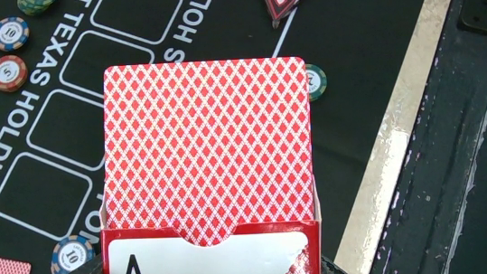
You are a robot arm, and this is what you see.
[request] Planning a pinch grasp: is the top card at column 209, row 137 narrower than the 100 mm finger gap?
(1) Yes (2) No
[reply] 1
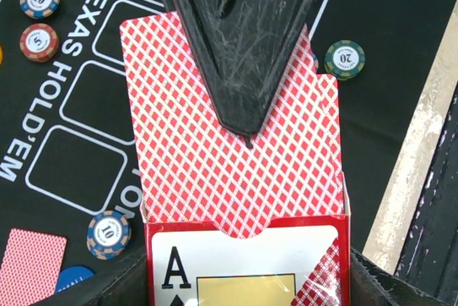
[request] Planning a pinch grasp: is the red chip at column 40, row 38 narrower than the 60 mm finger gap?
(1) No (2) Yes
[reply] 2
